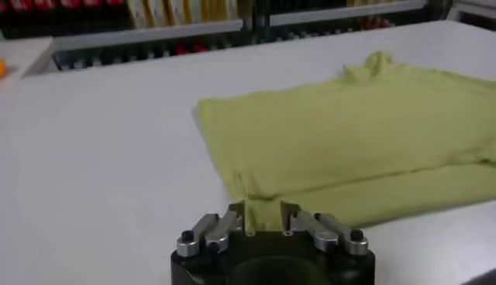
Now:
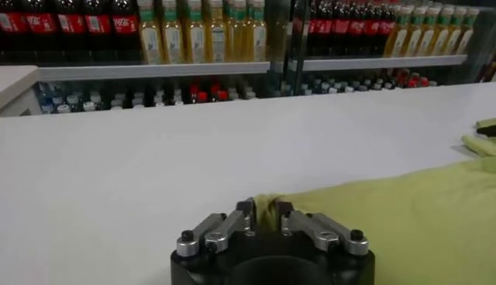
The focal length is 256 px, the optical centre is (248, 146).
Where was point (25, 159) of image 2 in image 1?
[71, 96]
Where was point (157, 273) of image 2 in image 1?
[150, 134]
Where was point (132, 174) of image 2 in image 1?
[134, 99]
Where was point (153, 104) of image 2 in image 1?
hidden
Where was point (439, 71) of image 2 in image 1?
[406, 16]
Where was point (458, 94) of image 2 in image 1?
[375, 36]
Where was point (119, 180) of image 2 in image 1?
[127, 102]
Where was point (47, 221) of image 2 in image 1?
[93, 120]
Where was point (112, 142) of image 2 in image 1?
[119, 83]
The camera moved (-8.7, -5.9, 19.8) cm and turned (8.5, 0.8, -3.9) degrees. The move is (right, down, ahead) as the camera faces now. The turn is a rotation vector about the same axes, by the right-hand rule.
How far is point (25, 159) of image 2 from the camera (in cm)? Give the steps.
In image 1: (71, 96)
Lens distortion: small
Without the rotation = (71, 96) rotated by (-8.5, -0.8, 3.9) degrees = (72, 122)
Disparity in x = 72 − 25 = 47 px
Pixels from centre = 72 − 248 = -176 px
Depth = (focal length × move right − pixels from centre × move ahead) ÷ disparity = (256 × (-8.7) − (-176) × 19.8) ÷ 47 = (-2227.2 − (-3484.8)) ÷ 47 = 1257.6 ÷ 47 = 26.8 cm
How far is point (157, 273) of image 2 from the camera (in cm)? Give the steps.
In image 1: (150, 134)
Lens distortion: small
Without the rotation = (150, 134) rotated by (-8.5, -0.8, 3.9) degrees = (145, 165)
Disparity in y = 165 − 273 = -108 px
Pixels from centre = 165 − 146 = 19 px
Depth = (focal length × move down − pixels from centre × move ahead) ÷ disparity = (256 × (-5.9) − 19 × 19.8) ÷ (-108) = (-1510.4 − 376.2) ÷ (-108) = -1886.6 ÷ (-108) = 17.5 cm
